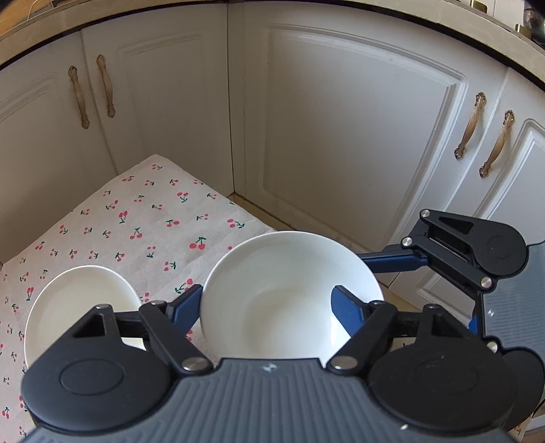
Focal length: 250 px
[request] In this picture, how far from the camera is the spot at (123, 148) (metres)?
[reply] 0.502 metres
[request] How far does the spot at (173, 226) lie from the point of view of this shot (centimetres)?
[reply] 24.9 centimetres
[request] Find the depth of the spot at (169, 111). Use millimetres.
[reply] 552 millimetres
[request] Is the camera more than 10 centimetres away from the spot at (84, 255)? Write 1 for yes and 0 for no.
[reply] 1
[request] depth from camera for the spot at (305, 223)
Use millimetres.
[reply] 813 millimetres
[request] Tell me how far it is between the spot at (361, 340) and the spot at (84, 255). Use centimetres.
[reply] 27.2 centimetres
